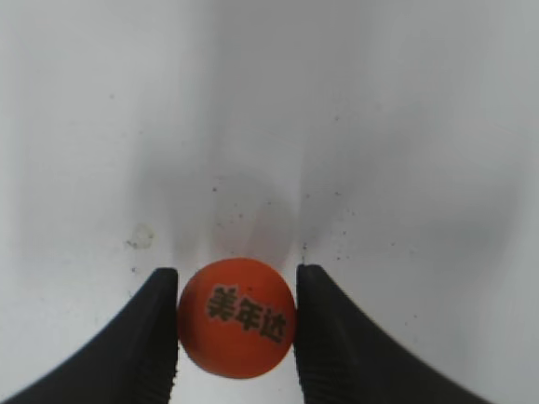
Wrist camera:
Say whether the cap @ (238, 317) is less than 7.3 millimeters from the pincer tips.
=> No.
